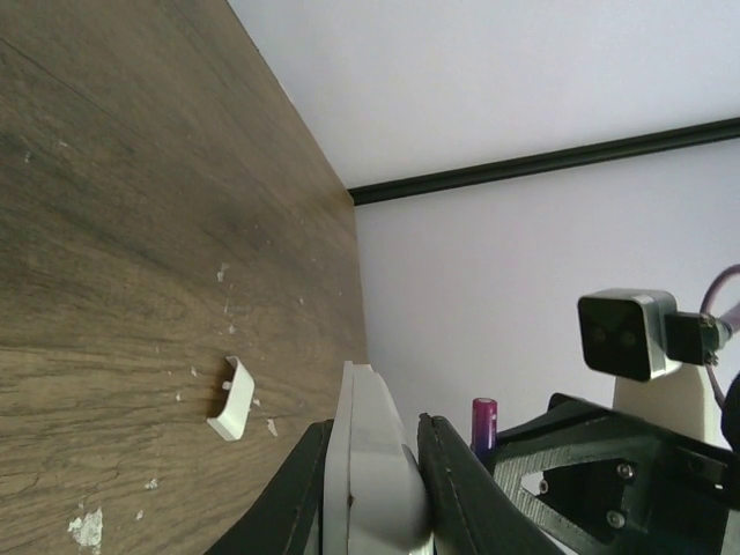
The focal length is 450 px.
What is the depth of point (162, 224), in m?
0.296
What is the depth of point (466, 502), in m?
0.060
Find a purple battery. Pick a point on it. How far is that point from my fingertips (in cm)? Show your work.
Where the fingertips would meet: at (377, 446), depth ≈ 9.5 cm
Purple battery: at (483, 407), depth ≈ 18.2 cm
Forward = object depth - fingertip depth = 18.2 - 9.5 = 8.7 cm
Right of the fingertips ≈ 4.3 cm
Down from the fingertips ≈ 1.6 cm
Distance = √(forward² + right² + down²) = √(8.7² + 4.3² + 1.6²) = 9.8 cm
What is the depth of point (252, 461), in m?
0.363
